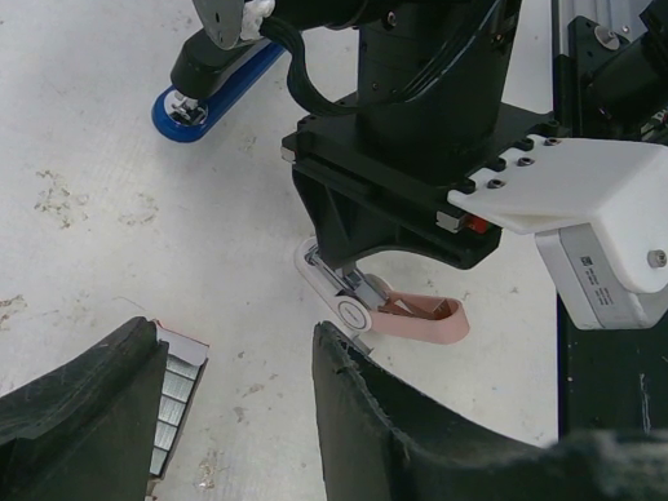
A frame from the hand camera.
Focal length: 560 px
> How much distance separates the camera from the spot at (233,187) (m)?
0.354 m, roughly.
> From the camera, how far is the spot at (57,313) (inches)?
I'd say 10.9 in.
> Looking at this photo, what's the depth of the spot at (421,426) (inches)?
The camera is 3.1 in from the spot at (421,426).
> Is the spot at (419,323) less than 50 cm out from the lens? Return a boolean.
True
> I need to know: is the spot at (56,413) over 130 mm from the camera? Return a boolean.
False
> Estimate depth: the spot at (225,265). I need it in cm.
Somewhere near 33.1 cm.
